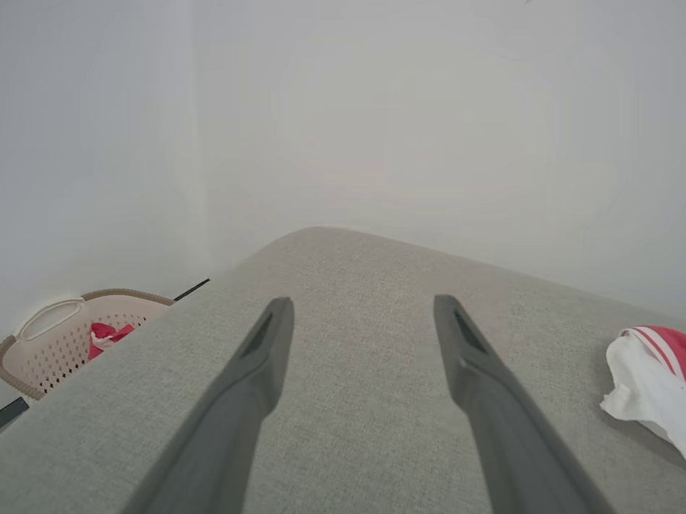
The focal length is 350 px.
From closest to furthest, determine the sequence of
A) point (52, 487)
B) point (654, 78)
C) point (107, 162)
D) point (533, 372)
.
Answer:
point (52, 487)
point (533, 372)
point (654, 78)
point (107, 162)

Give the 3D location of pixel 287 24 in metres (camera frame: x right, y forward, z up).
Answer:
(-0.092, 0.576, 0.387)

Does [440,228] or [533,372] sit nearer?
[533,372]

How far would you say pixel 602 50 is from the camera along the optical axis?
1.421ft

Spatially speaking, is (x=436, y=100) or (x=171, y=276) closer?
(x=436, y=100)

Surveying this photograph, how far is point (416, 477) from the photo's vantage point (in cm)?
21.3

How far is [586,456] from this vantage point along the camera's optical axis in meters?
0.220

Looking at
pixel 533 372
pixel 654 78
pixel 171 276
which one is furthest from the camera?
pixel 171 276

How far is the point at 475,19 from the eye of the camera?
473 millimetres

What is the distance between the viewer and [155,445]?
0.754 ft

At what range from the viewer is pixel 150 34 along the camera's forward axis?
59.3 centimetres

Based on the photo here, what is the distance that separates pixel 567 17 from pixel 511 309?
403mm

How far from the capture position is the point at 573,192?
1.731 feet

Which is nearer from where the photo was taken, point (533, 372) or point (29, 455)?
point (29, 455)

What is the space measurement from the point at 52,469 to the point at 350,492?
0.587 ft

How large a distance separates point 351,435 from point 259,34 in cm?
64.0

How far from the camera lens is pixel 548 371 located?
11.02 inches

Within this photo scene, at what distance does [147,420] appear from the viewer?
24.5cm

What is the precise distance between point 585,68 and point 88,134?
29.34 inches

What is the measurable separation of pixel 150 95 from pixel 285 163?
0.852 feet

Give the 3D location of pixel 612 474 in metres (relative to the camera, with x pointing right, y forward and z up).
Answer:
(0.171, 0.210, -0.139)

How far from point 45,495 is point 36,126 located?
1.637 ft

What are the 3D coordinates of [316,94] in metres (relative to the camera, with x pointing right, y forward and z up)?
(-0.046, 0.614, 0.284)
